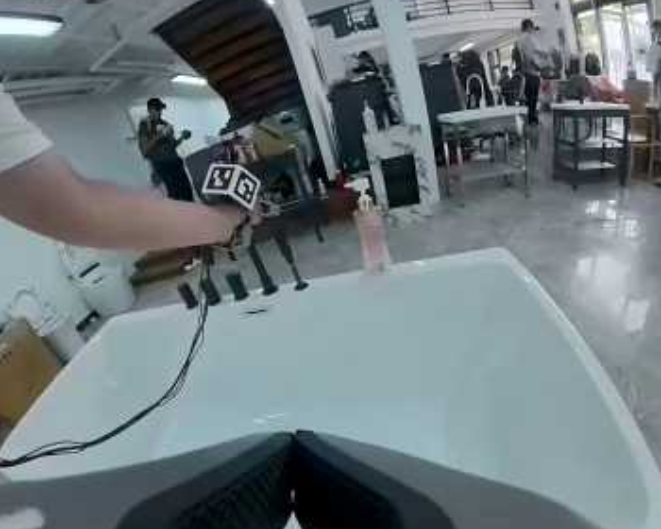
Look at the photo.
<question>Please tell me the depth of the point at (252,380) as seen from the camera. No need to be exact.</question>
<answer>Estimated at 75 cm.</answer>
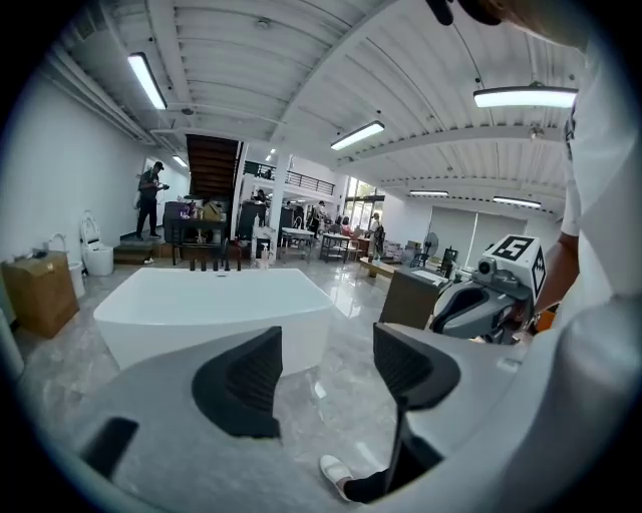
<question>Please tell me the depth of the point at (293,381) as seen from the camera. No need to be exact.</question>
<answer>Estimated at 88 cm.</answer>
